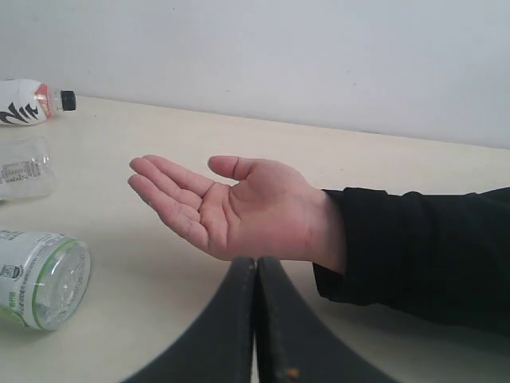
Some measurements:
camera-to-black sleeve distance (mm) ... 255
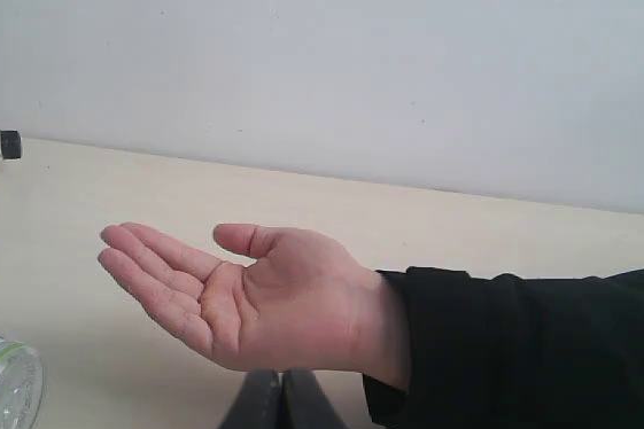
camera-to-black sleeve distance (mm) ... 256
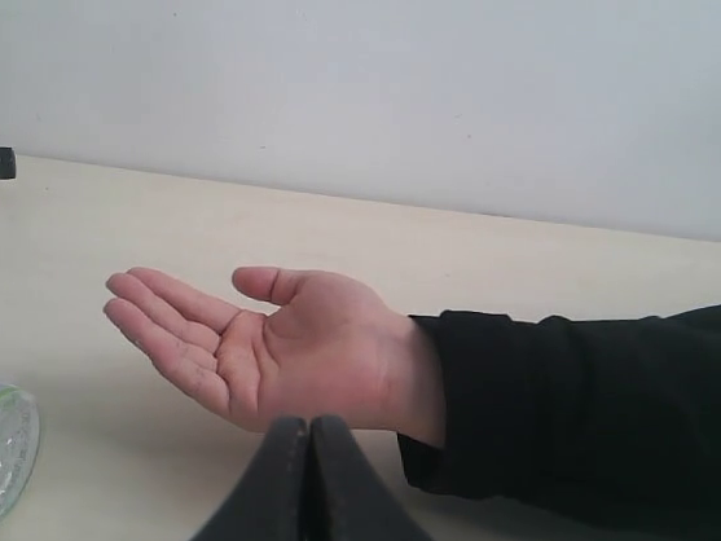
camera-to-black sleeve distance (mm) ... 260
